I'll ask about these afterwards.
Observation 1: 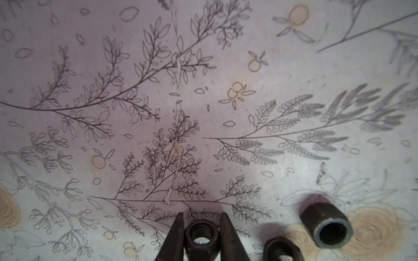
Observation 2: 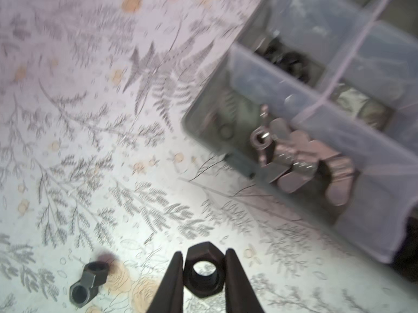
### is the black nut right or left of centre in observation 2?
left

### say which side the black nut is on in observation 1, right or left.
right

